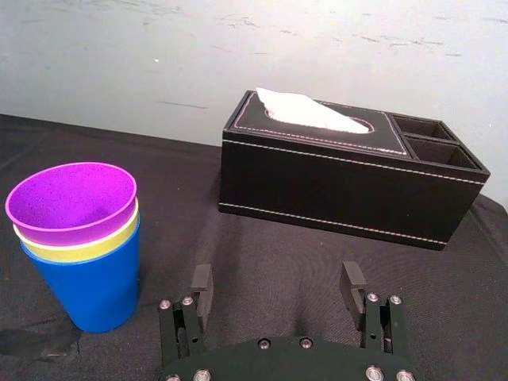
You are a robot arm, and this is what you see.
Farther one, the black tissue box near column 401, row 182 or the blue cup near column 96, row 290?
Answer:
The black tissue box sits farther back.
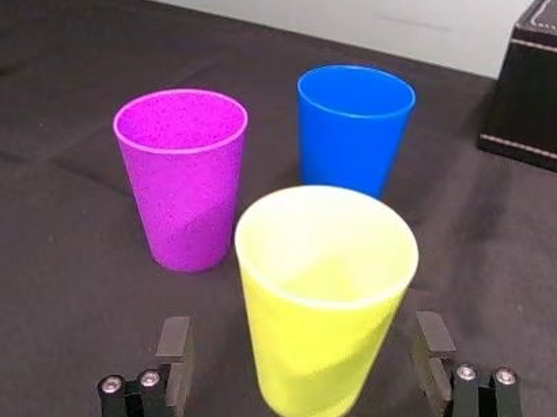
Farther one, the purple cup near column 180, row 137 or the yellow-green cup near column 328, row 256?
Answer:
The purple cup sits farther back.
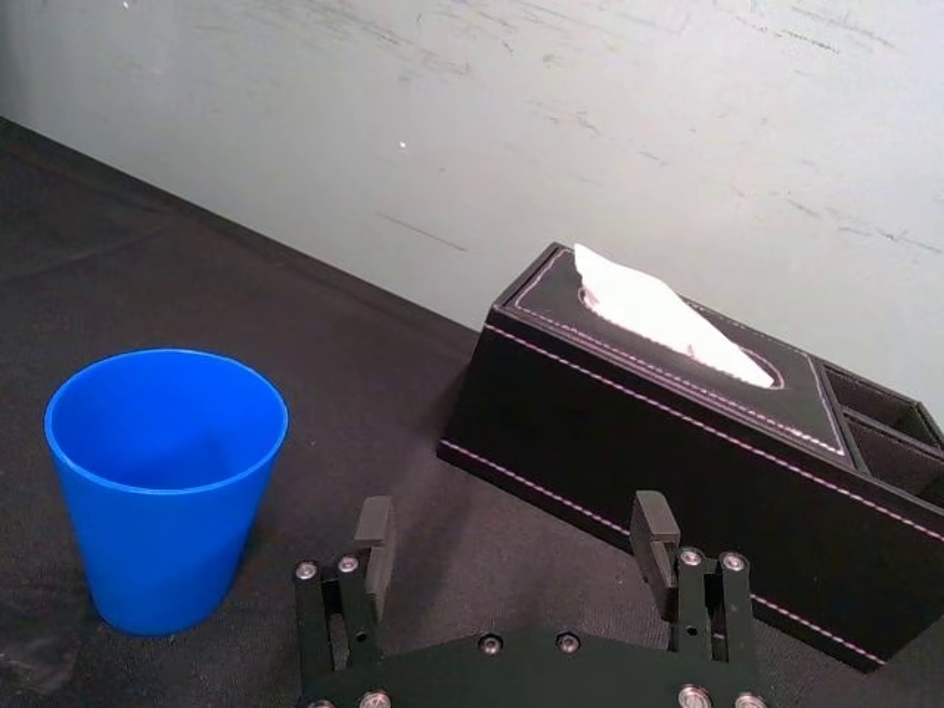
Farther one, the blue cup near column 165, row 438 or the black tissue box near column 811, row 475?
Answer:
The black tissue box sits farther back.
